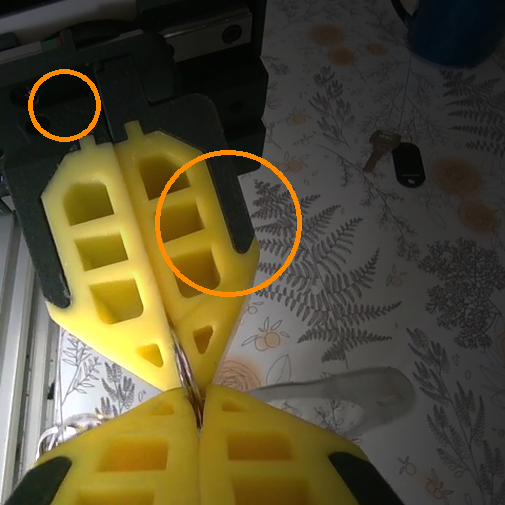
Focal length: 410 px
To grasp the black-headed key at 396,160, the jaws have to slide right.
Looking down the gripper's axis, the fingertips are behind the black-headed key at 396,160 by 27.3 cm.
